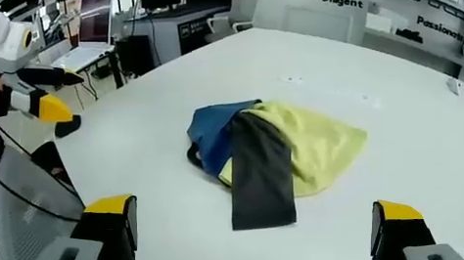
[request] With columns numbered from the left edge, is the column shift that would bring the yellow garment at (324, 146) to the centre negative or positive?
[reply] negative
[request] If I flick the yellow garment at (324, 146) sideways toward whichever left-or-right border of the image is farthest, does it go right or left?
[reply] left
